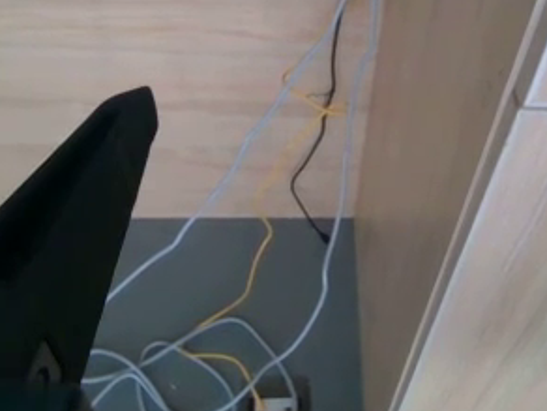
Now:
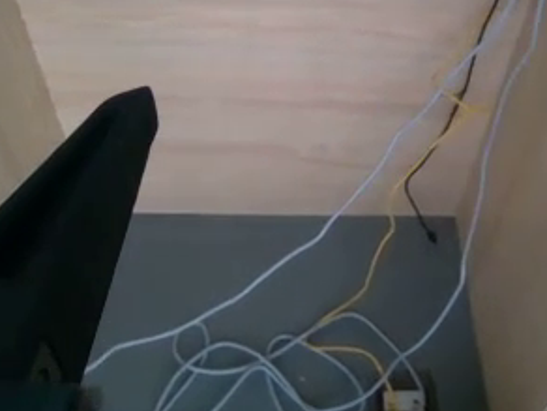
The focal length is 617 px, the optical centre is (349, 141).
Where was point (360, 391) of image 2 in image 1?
[230, 399]
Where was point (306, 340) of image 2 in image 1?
[182, 347]
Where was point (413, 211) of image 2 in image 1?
[300, 213]
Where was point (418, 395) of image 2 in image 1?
[291, 402]
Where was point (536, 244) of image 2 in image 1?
[382, 250]
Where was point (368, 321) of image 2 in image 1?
[248, 326]
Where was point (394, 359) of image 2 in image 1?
[265, 365]
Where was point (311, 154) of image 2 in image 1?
[191, 156]
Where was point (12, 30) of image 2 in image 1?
out of view
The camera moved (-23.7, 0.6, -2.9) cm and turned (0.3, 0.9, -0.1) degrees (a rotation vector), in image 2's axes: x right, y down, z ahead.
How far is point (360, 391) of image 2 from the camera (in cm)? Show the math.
Match in image 1: (230, 399)
Lens distortion: small
With the camera's turn undone = (230, 399) rotated by (-0.3, -0.9, 0.1) degrees = (219, 403)
Parallax in x = 219 - 360 = -141 px
Pixels from centre = 219 - 349 = -130 px
Depth = (focal length * move right - pixels from centre * move ahead) / parallax = (617 * (-23.7) - (-130) * (-2.9)) / (-141) = (-14622.9 - 377) / (-141) = -14999.9 / (-141) = 106.4 cm
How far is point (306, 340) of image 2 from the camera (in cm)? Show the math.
Match in image 1: (182, 347)
Lens distortion: small
With the camera's turn undone = (182, 347) rotated by (-0.3, -0.9, 0.1) degrees = (171, 351)
Parallax in x = 171 - 306 = -135 px
Pixels from centre = 171 - 349 = -178 px
Depth = (focal length * move right - pixels from centre * move ahead) / parallax = (617 * (-23.7) - (-178) * (-2.9)) / (-135) = (-14622.9 - 516.2) / (-135) = -15139.1 / (-135) = 112.1 cm
